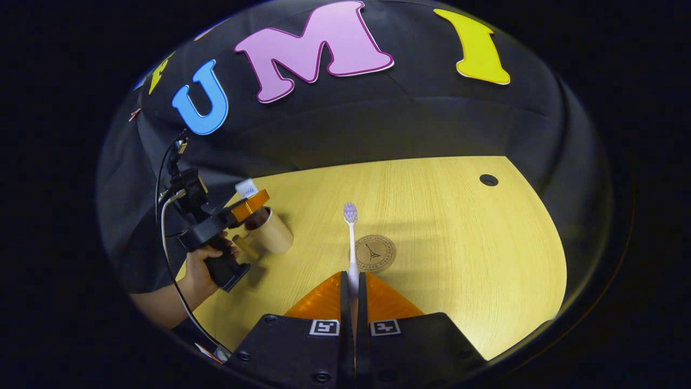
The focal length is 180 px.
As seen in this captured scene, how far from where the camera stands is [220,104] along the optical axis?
1.207 feet

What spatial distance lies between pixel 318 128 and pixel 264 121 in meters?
0.181

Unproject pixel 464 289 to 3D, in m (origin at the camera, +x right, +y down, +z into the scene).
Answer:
(0.190, 0.163, 0.195)

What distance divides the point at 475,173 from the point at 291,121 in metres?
0.558

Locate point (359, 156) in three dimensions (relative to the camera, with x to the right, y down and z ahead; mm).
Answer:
(43, -160, 548)

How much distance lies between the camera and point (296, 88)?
34.8 cm

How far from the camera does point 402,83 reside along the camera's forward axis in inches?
11.99

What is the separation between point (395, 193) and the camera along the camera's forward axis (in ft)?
1.391

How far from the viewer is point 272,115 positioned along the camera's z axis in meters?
0.429

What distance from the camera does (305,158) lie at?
589mm

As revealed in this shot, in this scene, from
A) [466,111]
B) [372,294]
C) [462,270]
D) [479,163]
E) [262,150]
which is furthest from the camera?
[262,150]

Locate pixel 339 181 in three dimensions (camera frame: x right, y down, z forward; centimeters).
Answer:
(-1.9, -6.7, 54.6)

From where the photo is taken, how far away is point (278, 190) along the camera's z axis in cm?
62.6

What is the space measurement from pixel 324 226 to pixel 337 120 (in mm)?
322

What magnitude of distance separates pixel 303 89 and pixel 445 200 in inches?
18.29

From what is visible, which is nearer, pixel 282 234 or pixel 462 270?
pixel 462 270

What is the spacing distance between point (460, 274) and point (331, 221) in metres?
0.312

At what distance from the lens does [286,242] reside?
1.221 ft

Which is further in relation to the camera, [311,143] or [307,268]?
[311,143]

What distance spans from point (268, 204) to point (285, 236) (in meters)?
0.254

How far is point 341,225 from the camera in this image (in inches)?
15.55

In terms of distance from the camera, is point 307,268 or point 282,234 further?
point 282,234

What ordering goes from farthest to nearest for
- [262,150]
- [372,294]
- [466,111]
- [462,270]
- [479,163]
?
[262,150]
[479,163]
[466,111]
[462,270]
[372,294]
